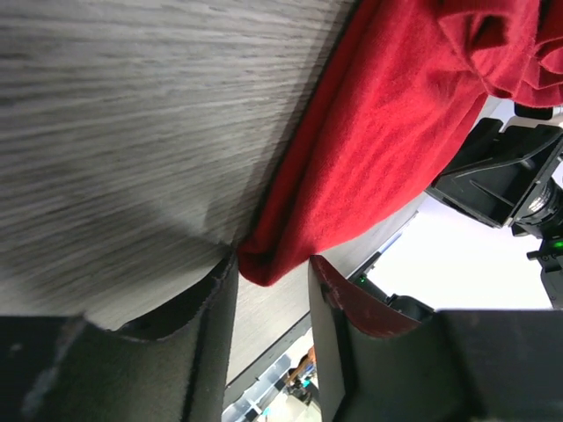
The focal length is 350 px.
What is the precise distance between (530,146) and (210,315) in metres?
0.332

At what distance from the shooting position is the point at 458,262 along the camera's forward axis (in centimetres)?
82.1

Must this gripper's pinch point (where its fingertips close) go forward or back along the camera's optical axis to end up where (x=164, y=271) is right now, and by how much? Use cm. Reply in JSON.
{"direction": "back", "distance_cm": 3.4}

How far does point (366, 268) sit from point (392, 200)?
0.450 m

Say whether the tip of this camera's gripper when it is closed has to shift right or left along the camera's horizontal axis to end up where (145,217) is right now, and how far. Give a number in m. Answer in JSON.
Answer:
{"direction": "left", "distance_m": 0.032}

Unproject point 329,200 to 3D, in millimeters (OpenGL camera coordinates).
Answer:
(20, 5, -145)

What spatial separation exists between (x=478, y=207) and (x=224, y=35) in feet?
1.022

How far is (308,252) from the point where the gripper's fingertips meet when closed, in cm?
1.9

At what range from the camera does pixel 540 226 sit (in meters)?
0.371

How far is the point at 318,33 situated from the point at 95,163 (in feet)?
0.221

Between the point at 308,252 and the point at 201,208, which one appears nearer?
the point at 201,208

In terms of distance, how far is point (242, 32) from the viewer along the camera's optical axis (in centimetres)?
7.5

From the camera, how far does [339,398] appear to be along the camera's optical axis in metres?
0.069

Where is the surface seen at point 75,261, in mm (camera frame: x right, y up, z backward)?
(-49, -12, -81)

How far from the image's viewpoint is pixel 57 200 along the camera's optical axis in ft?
0.220

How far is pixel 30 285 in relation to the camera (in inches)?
2.96

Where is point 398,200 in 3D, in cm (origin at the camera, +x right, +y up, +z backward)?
(7.8, 0.8, -23.0)

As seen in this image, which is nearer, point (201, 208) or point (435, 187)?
point (201, 208)

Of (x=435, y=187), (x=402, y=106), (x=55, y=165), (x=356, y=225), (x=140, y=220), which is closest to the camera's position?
(x=55, y=165)

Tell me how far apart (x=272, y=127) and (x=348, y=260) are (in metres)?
0.377

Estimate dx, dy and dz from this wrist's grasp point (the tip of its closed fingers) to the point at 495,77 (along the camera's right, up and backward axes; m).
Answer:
(0.099, 0.079, -0.004)

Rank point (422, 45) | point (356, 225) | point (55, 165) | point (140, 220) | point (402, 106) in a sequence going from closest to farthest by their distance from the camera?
point (55, 165) < point (140, 220) < point (422, 45) < point (402, 106) < point (356, 225)

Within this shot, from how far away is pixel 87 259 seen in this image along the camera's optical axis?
0.276 ft

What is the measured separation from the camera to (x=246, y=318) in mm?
245

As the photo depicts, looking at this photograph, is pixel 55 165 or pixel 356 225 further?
pixel 356 225

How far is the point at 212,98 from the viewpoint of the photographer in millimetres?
81

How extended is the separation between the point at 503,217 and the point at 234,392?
36.1 cm
